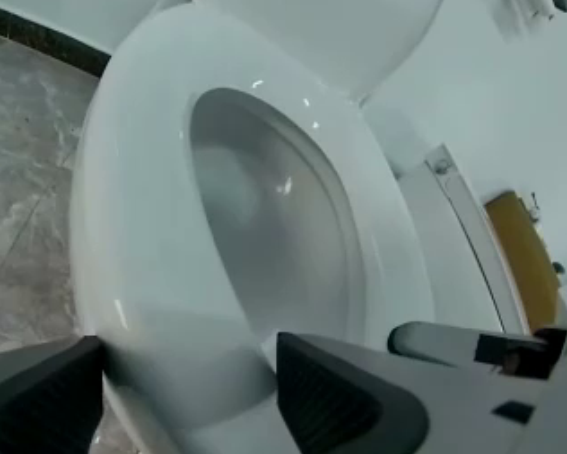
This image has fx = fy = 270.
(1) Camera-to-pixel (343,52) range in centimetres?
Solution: 38.1 cm
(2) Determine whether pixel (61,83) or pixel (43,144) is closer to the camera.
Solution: Pixel (43,144)
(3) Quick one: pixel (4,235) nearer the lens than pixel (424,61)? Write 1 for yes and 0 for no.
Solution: 1
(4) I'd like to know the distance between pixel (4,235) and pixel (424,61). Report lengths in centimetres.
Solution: 111.3 cm
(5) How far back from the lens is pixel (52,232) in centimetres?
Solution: 37.7 cm
